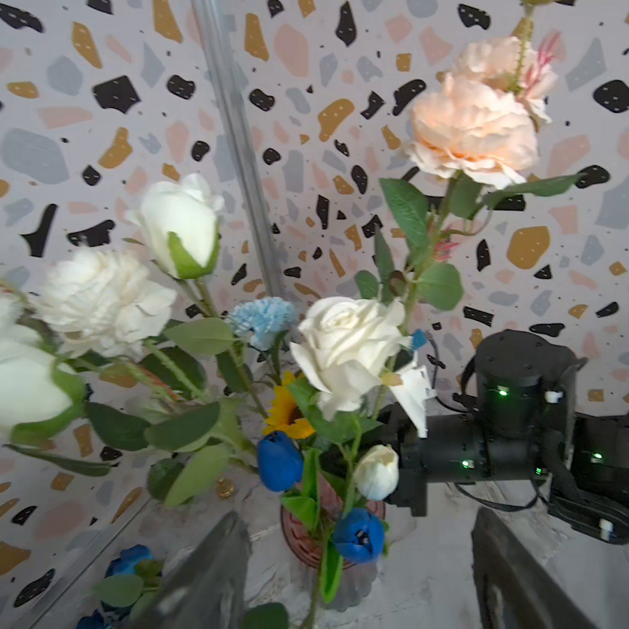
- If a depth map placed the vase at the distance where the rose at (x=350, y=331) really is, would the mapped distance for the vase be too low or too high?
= too low
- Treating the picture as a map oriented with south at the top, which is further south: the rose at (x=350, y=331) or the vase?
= the rose
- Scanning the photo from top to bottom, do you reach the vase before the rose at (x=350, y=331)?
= no
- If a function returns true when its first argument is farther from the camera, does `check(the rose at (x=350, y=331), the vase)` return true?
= no
